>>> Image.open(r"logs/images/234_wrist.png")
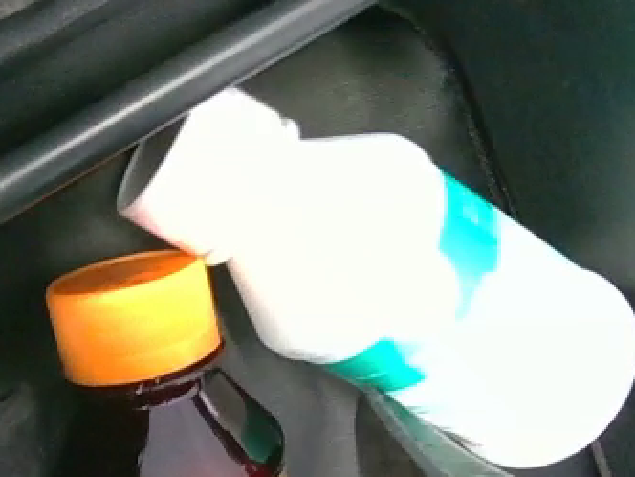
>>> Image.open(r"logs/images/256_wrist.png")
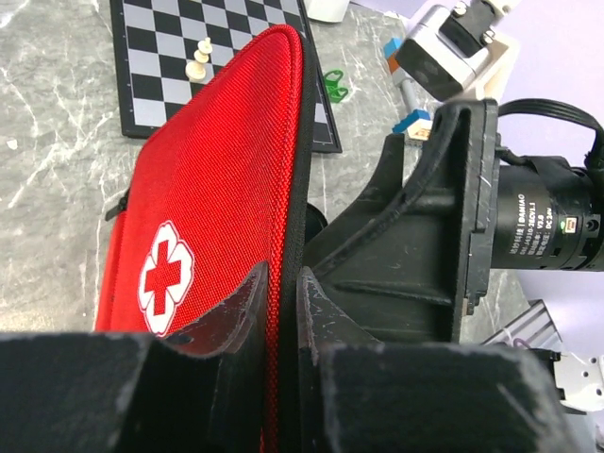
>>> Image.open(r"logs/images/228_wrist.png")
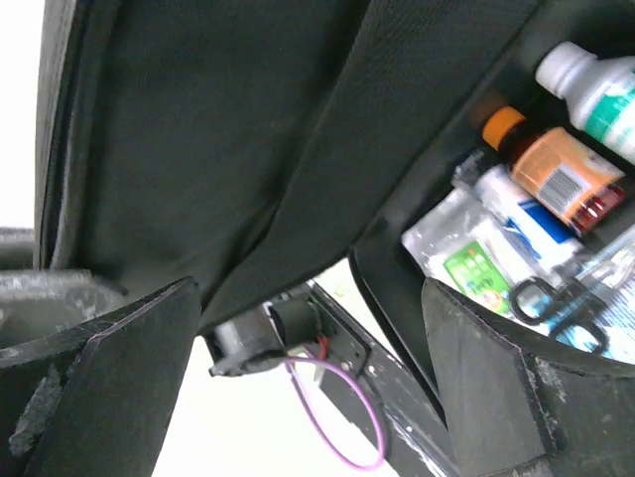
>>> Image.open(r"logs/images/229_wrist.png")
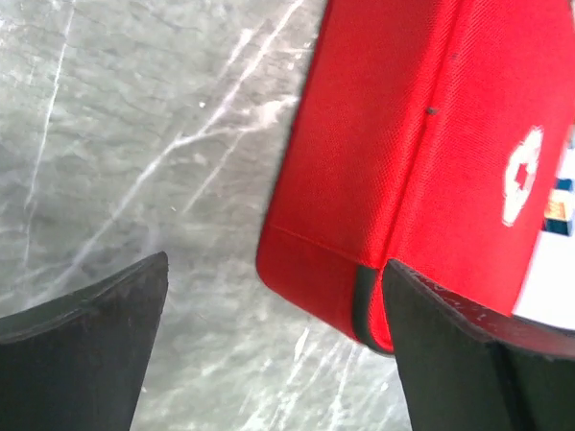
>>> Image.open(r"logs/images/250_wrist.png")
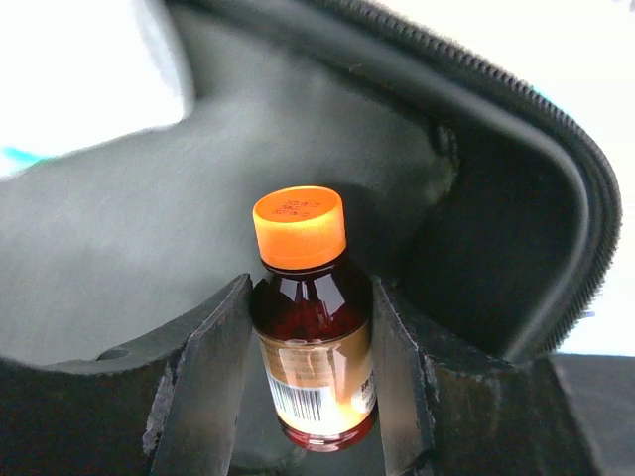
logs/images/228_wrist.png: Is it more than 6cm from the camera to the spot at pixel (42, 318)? yes
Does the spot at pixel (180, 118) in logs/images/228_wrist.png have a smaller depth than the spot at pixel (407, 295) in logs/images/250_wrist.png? yes
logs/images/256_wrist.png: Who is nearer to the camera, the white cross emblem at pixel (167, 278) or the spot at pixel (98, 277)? the white cross emblem at pixel (167, 278)
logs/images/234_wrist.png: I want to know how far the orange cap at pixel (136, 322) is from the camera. 11.7cm
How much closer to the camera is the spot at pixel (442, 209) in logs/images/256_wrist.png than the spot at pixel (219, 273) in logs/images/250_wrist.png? 2.8cm
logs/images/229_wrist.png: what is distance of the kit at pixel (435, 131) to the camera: 18.2cm
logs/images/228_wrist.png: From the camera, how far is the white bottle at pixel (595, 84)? 22.8cm
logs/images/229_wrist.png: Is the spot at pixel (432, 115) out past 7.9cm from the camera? yes
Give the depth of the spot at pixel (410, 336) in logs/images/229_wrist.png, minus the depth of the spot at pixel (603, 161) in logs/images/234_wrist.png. -2.8cm
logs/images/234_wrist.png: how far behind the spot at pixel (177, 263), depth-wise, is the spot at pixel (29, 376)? 2.3cm
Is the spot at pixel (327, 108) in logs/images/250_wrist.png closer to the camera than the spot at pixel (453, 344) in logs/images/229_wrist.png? no
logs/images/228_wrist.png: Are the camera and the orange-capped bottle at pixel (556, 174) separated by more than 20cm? yes
